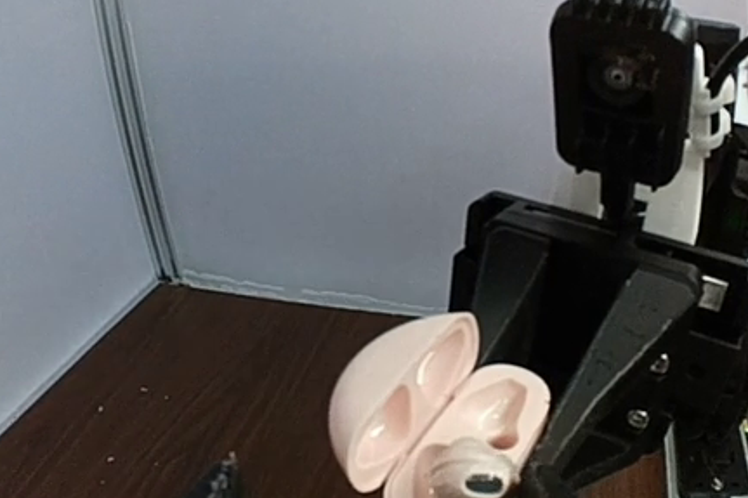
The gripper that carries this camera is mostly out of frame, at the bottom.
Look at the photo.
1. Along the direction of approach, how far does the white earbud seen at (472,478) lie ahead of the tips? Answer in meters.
0.006m
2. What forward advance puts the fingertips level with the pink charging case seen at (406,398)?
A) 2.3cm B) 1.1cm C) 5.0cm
A
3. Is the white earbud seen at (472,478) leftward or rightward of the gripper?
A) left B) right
B
